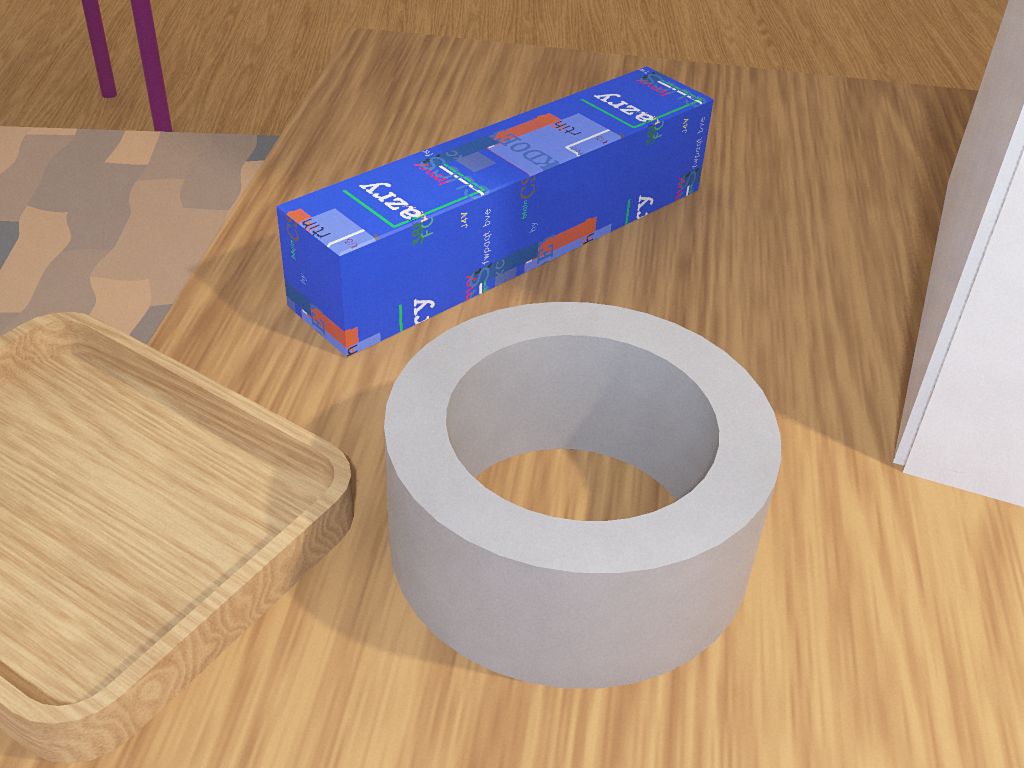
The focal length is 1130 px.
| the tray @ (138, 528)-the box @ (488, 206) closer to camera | the tray |
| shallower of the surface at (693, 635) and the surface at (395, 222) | the surface at (693, 635) |
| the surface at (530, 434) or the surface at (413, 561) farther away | the surface at (530, 434) |
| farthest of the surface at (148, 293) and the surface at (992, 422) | the surface at (148, 293) |
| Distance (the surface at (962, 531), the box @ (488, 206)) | 0.20 m |
